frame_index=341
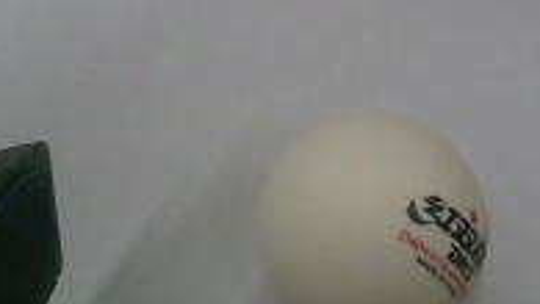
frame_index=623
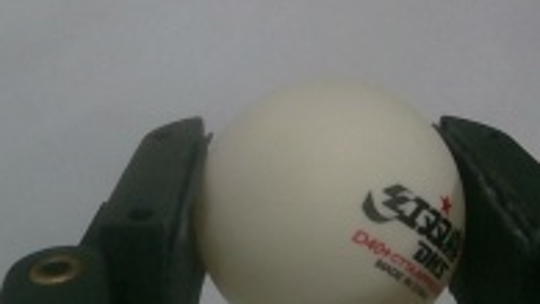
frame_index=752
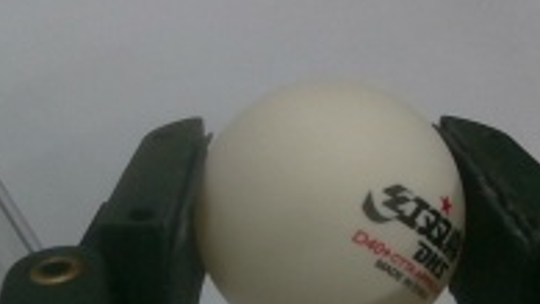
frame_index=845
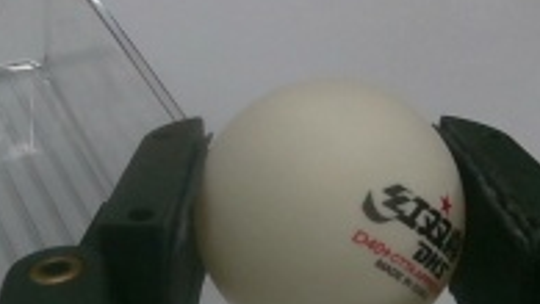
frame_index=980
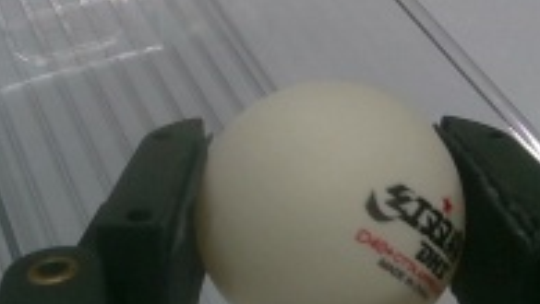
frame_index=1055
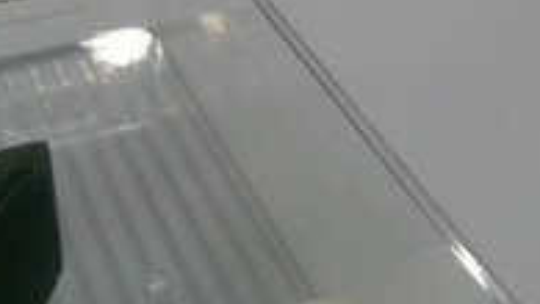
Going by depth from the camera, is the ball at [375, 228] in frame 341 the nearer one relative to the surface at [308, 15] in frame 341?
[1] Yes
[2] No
[1] Yes

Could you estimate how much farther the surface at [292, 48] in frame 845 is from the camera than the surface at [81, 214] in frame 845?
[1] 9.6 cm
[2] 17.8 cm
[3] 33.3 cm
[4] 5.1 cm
[1] 9.6 cm

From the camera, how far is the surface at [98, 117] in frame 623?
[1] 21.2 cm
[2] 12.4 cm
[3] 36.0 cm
[1] 21.2 cm

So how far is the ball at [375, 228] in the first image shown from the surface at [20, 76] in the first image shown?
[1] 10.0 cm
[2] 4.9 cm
[1] 10.0 cm

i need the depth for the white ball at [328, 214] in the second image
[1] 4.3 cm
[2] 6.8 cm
[2] 6.8 cm

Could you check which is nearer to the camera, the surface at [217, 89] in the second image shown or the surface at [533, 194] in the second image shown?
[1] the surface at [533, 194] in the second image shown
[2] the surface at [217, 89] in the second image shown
[1] the surface at [533, 194] in the second image shown

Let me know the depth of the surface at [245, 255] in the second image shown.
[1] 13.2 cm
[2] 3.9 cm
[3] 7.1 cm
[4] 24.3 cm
[3] 7.1 cm

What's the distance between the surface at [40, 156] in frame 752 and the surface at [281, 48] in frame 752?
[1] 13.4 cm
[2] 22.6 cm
[1] 13.4 cm

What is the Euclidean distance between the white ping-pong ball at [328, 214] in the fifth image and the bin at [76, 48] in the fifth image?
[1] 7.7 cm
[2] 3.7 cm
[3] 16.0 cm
[3] 16.0 cm

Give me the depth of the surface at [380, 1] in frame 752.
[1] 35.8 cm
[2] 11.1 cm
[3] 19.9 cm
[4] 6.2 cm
[1] 35.8 cm

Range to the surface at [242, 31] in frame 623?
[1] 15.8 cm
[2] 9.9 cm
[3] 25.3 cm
[3] 25.3 cm

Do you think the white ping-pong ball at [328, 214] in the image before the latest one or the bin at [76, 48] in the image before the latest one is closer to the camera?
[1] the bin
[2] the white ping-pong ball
[2] the white ping-pong ball

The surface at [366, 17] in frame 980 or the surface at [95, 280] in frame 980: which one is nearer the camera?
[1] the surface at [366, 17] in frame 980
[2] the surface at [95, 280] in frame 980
[2] the surface at [95, 280] in frame 980

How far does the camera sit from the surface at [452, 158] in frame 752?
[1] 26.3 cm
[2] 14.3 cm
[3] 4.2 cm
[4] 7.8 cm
[4] 7.8 cm

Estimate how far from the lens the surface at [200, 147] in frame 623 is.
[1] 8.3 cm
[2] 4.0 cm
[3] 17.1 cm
[1] 8.3 cm

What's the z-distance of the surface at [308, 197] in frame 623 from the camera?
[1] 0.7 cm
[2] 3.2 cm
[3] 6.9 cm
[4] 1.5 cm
[3] 6.9 cm

